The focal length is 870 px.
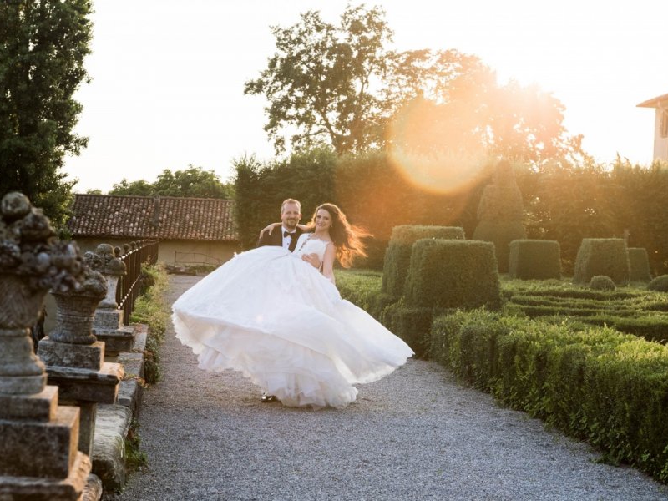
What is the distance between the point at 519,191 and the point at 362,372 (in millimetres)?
18494

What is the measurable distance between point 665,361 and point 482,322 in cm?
358

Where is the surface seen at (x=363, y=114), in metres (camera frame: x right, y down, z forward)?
(1.34, -6.13, 39.44)

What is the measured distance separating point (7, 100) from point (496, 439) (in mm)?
25231

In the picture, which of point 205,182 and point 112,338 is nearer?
point 112,338

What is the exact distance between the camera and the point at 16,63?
92.4ft

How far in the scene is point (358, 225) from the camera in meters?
26.5

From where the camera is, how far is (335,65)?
38563mm

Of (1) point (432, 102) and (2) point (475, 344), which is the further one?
(1) point (432, 102)

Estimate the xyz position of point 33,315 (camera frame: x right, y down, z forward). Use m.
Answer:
(-0.86, 0.19, 2.51)

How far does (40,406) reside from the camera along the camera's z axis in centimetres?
247

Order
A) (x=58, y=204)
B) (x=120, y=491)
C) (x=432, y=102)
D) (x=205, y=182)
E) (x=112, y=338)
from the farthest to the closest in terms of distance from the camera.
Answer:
(x=205, y=182), (x=432, y=102), (x=58, y=204), (x=112, y=338), (x=120, y=491)

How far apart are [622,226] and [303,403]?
71.6ft

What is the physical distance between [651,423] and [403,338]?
6.37 m

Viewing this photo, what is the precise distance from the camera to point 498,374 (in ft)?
28.9

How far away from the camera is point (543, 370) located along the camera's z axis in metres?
7.62

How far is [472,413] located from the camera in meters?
7.90

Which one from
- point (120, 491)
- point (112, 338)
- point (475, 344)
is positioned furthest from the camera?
point (475, 344)

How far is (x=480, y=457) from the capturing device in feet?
20.1

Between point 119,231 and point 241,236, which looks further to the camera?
point 119,231

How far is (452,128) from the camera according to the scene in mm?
39615

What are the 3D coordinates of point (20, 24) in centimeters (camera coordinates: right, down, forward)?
(-1035, -746, 2880)

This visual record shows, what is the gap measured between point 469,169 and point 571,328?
19.0 metres
